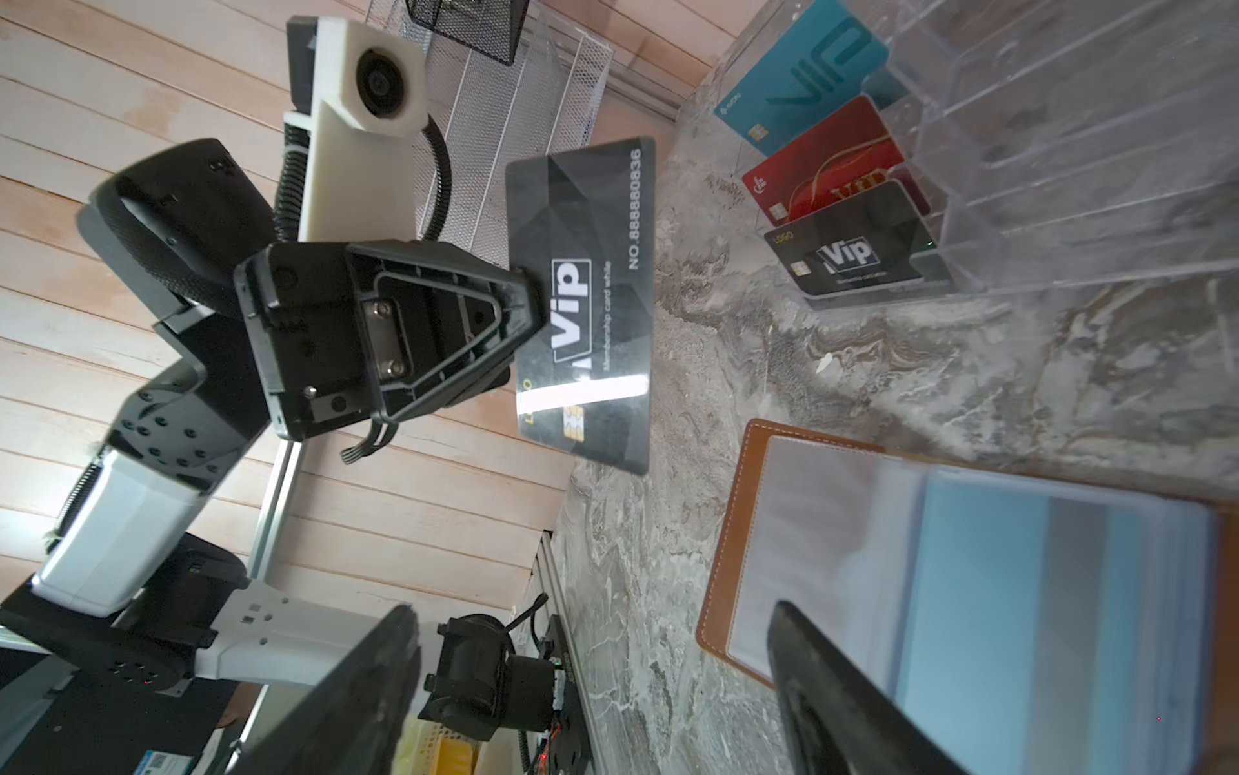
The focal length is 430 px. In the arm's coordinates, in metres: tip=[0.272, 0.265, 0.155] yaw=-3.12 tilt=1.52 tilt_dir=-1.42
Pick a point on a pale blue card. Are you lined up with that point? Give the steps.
Pale blue card: pixel (1005, 604)
Where the gripper would land if it went straight down: (1019, 719)
Gap right in the picture ~ 0.017 m (measured parallel to the ground, though from here the point appears left of the landing spot)
Gap up in the picture ~ 0.023 m
Picture right, in the arm's axes = (cos(yaw), sin(yaw)) = (cos(-3.12), sin(-3.12)) = (-1.000, -0.022)
Picture up, in the arm's axes = (-sin(yaw), cos(yaw)) = (0.022, -1.000)
Move = gap right * picture right + gap up * picture up = 0.017 * (-1.000, -0.022) + 0.023 * (0.022, -1.000) = (-0.016, -0.023) m
Target = tip + move = (0.272, 0.265) + (-0.016, -0.023) = (0.256, 0.242) m
Length of the move = sqrt((-0.016)**2 + (-0.023)**2) = 0.028 m
Lined up (within 0.02 m)? 0.028 >= 0.02, so no
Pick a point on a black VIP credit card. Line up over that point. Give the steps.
Black VIP credit card: pixel (583, 302)
Where the gripper would land if it went straight down: (1019, 719)
Gap right in the picture ~ 0.037 m (measured parallel to the ground, though from here the point appears left of the landing spot)
Gap up in the picture ~ 0.067 m
Picture right, in the arm's axes = (cos(yaw), sin(yaw)) = (cos(-3.12), sin(-3.12)) = (-1.000, -0.022)
Picture up, in the arm's axes = (-sin(yaw), cos(yaw)) = (0.022, -1.000)
Move = gap right * picture right + gap up * picture up = 0.037 * (-1.000, -0.022) + 0.067 * (0.022, -1.000) = (-0.036, -0.068) m
Target = tip + move = (0.272, 0.265) + (-0.036, -0.068) = (0.236, 0.197) m
Length of the move = sqrt((-0.036)**2 + (-0.068)**2) = 0.077 m
Lined up before the move (within 0.02 m)? 0.077 >= 0.02, so no
